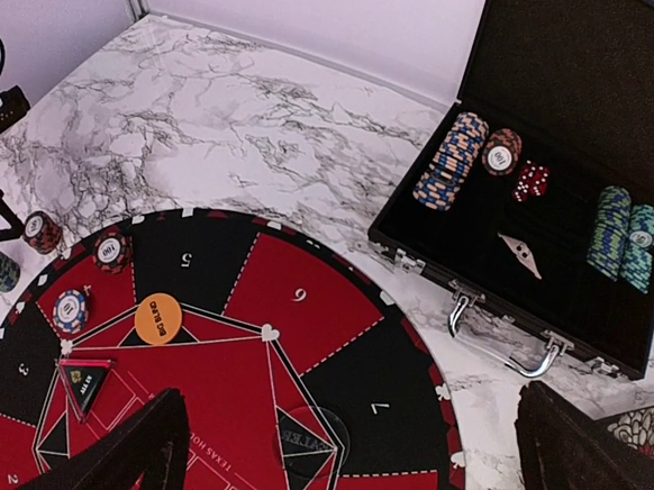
> How far to go forward till I'm level with the black case at 600,74? Report lengths in centimeters. Answer in JSON.
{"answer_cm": 27.6}
> For alignment with the black case at 600,74, is a rightward move of the end effector required? Answer in JSON.
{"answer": true}
